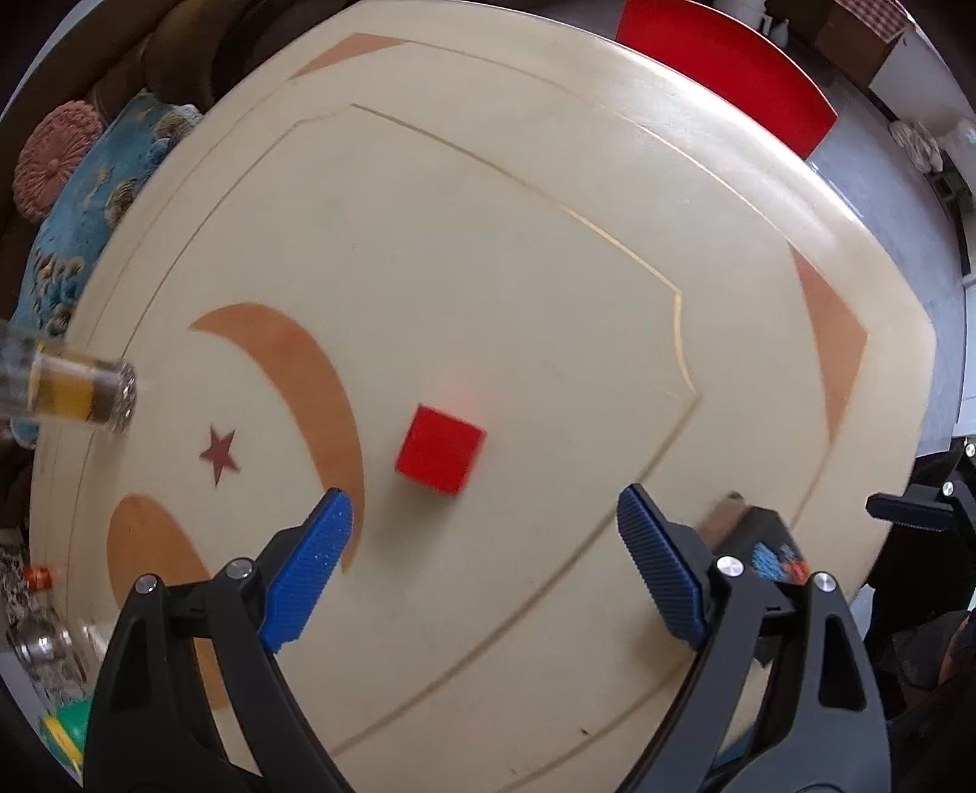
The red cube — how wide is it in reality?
about 3.0 cm
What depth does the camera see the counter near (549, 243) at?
about 18.8 cm
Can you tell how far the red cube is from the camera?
about 14.8 cm
